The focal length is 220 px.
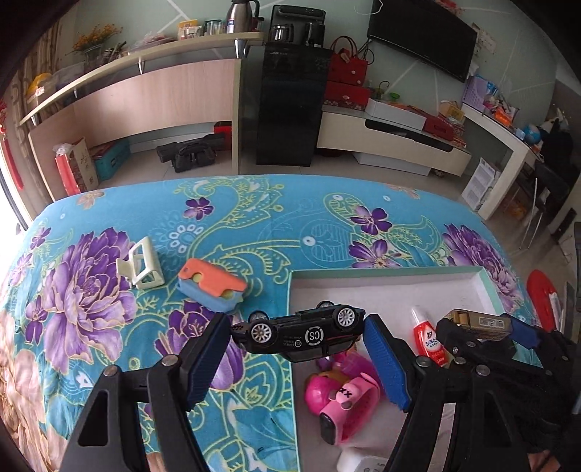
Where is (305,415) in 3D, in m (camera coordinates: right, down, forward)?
(0.009, 0.135, 0.154)

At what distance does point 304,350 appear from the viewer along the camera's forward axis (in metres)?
0.104

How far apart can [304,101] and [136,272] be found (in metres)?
1.127

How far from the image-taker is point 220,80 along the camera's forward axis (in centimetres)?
90.3

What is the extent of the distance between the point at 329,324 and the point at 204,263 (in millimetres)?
160

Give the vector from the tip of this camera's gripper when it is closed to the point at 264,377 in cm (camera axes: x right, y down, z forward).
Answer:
(-2.7, 7.3, 4.5)

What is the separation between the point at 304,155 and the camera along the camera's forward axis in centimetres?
119.7

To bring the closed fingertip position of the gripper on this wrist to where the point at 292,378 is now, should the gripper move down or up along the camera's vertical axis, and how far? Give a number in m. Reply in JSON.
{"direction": "down", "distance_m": 0.059}

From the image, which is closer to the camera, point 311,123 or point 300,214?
point 300,214

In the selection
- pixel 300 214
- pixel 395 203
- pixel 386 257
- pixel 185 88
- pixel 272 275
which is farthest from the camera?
pixel 185 88

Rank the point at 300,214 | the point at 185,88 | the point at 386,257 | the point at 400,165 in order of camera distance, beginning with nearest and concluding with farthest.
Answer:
the point at 386,257 < the point at 300,214 < the point at 185,88 < the point at 400,165

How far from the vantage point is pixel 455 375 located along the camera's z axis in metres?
0.060

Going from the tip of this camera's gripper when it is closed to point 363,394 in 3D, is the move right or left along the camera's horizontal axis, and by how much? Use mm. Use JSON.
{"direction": "right", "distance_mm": 51}

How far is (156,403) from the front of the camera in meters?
0.045

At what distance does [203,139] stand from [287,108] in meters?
0.495

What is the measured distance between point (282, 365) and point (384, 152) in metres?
1.442

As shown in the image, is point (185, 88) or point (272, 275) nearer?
point (272, 275)

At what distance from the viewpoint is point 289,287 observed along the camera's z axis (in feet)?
0.661

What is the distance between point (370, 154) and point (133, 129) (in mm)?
1580

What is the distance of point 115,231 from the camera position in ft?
0.817

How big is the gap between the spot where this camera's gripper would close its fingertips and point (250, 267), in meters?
0.127

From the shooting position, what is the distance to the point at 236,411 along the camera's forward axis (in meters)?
0.151

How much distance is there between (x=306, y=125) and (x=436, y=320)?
1.150 metres

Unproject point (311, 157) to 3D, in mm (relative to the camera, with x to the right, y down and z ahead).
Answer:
(95, -575, 1214)

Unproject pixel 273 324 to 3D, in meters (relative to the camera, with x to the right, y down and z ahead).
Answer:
(-0.010, 0.033, 0.103)

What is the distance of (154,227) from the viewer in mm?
261

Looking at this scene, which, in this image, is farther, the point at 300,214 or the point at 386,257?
the point at 300,214
